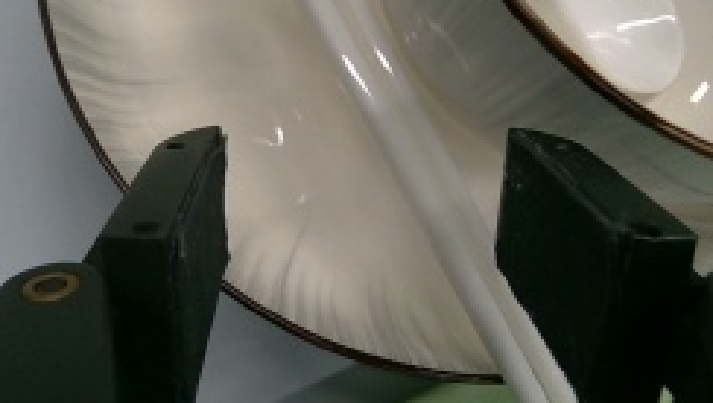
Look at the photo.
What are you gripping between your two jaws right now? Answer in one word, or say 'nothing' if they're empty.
Nothing

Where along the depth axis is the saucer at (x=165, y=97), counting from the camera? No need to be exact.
approximately 14 cm

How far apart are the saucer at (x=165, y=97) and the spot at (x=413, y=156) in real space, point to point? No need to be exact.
approximately 6 cm

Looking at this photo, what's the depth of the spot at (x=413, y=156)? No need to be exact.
approximately 13 cm

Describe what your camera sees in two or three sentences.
My two black gripper jaws are open above a large, glossy cream dish with a dark brown rim. A long, thin white rod or handle runs diagonally across it, and part of another brown-rimmed dish with a shiny white object in it shows at the top right. The surface to the left looks greyish, and there is a bit of green at the bottom.

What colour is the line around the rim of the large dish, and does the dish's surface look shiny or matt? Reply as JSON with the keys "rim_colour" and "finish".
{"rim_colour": "brown", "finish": "shiny"}

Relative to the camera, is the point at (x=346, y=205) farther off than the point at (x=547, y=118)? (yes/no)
yes

